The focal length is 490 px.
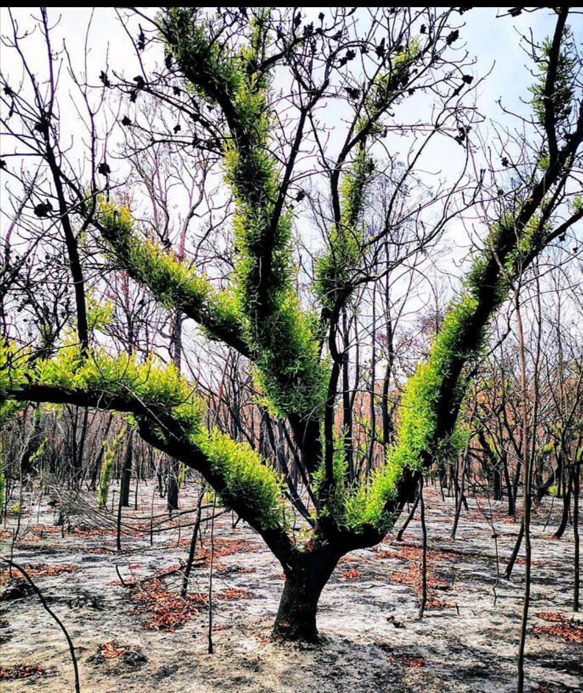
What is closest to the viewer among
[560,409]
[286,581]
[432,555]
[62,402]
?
[62,402]

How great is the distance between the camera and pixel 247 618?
465 centimetres

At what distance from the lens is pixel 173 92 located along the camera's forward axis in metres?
3.12

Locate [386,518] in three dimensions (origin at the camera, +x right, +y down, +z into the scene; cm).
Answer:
(76, 137, 392)

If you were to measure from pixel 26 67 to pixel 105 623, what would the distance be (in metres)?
4.50

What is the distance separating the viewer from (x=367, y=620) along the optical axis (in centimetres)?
468

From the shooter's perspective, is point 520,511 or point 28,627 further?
point 520,511

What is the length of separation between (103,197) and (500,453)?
10654 millimetres

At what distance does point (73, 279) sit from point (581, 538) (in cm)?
1063

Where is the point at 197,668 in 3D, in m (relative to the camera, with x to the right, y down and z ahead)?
(-0.69, 2.36, 3.60)

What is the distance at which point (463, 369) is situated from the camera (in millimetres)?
3941

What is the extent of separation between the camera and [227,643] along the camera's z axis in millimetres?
4027

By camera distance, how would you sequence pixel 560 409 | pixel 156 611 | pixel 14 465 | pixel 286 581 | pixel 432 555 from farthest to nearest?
pixel 14 465
pixel 432 555
pixel 560 409
pixel 156 611
pixel 286 581

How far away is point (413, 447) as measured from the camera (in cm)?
391

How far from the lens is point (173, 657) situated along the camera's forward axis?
3.79 m

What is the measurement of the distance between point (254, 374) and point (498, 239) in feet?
7.00

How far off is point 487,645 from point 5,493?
30.8 feet

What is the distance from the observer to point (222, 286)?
5703 mm

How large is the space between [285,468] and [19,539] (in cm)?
546

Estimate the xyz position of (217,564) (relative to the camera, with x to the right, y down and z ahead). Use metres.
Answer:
(-1.05, 3.09, 6.95)

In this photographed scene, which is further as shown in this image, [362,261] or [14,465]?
[14,465]

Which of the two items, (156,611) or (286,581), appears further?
(156,611)

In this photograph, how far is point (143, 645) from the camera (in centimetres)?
400
